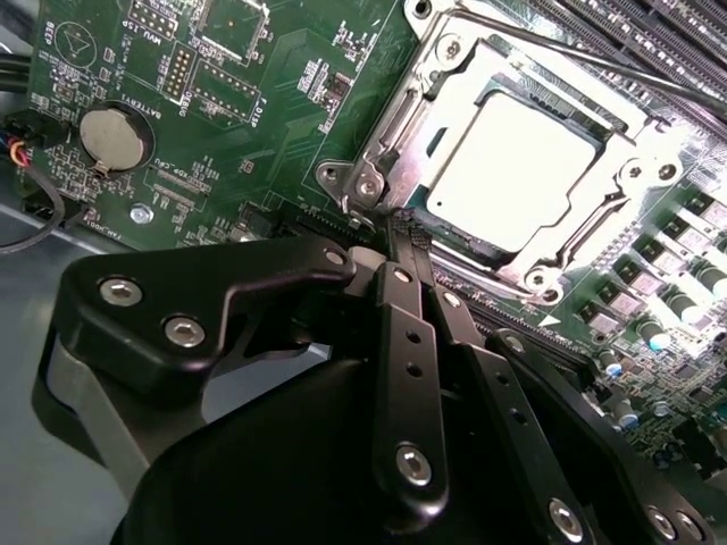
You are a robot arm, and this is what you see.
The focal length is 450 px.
**depth of the spot at pixel x=598, y=77**
13.0cm.

**I'm trying to tell which is farther from the camera, the spot at pixel x=569, y=154 or the spot at pixel x=650, y=407.**
The spot at pixel x=650, y=407.

**is the spot at pixel x=333, y=25 nearer to camera compared to the spot at pixel x=92, y=371
Reply YES or NO.**
NO.

**Does the spot at pixel x=144, y=442 appear deeper in the image than the spot at pixel x=456, y=386? Reply YES or NO.**
NO.

**Measure the straight-line distance from the spot at pixel x=569, y=154 to the spot at pixel x=650, y=407.**
13.2cm.

**Distance between the spot at pixel x=144, y=442 and the spot at pixel x=598, y=77 please**
14.5cm.

